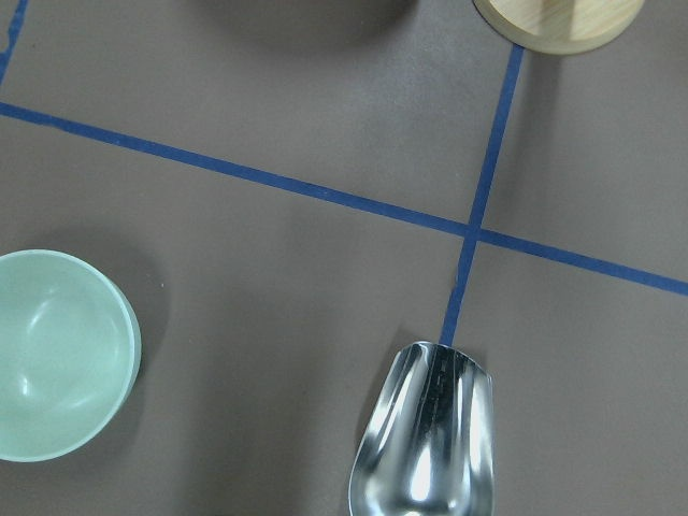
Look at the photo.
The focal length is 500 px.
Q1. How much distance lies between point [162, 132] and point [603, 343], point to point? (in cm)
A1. Roughly 37.9cm.

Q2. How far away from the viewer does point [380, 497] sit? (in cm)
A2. Estimated at 34.0cm.

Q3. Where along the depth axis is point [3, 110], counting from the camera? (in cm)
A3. 39.6cm from the camera.

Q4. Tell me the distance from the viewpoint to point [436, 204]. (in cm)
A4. It's 38.9cm away.

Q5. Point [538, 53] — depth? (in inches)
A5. About 15.8in from the camera.

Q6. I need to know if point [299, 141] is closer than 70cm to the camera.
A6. yes

